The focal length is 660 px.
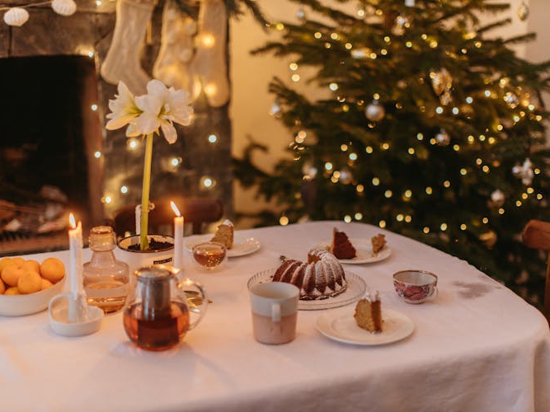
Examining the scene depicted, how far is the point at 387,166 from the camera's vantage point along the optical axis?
2651 millimetres

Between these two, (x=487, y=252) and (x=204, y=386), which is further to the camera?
(x=487, y=252)

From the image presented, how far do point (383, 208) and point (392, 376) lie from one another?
1736mm

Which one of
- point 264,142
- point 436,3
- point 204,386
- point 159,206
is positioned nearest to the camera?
point 204,386

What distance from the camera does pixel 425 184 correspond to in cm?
279

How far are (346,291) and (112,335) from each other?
497mm

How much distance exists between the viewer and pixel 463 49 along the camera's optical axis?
256cm

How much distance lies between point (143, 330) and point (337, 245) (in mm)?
645

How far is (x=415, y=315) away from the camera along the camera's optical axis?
1285 mm

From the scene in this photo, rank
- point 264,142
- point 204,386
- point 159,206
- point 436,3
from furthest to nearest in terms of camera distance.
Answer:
point 264,142 → point 436,3 → point 159,206 → point 204,386

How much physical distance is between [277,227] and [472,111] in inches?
48.1

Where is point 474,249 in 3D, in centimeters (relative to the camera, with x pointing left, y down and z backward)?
(-81, 18, -267)

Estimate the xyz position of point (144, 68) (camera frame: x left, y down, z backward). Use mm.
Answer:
(556, -586, -2828)

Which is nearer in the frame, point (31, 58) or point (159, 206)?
point (159, 206)

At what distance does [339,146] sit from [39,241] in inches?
55.7

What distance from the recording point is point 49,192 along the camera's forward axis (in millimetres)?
3081

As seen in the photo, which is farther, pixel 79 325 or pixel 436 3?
pixel 436 3

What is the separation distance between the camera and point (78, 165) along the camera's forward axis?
3.11 m

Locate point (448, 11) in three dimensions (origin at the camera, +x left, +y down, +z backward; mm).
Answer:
(-704, -789, -2662)

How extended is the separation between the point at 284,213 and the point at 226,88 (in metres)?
0.63

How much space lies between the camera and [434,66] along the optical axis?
2414 mm

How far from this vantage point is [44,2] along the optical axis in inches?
104

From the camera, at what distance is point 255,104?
3442mm
